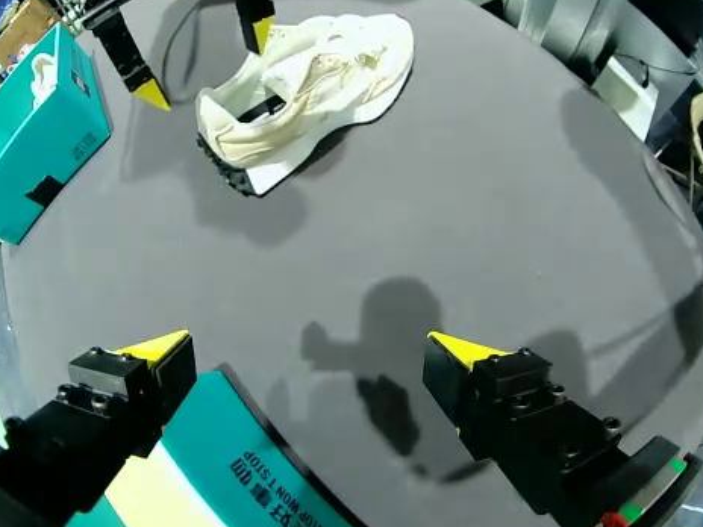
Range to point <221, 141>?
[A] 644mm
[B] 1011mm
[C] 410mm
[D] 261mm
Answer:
[D] 261mm
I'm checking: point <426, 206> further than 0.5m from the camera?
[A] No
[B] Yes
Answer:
[A] No
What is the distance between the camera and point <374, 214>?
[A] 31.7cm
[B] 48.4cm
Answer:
[A] 31.7cm
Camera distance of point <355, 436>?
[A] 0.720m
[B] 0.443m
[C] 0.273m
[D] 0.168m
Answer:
[C] 0.273m
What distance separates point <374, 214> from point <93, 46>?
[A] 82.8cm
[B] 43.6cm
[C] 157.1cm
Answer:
[A] 82.8cm
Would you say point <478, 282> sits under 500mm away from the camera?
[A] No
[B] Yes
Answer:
[B] Yes
